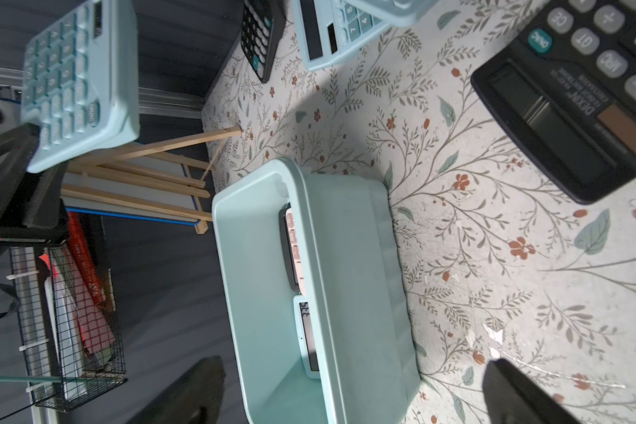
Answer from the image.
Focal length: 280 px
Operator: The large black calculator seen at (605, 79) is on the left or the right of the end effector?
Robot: Right.
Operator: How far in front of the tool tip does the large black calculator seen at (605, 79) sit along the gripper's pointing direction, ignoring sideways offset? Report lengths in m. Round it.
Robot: 0.13 metres.
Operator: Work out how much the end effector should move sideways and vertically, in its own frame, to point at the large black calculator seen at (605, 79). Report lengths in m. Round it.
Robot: Right by 0.16 metres; up by 0.08 metres.
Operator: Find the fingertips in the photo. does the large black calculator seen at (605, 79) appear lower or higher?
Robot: Higher.
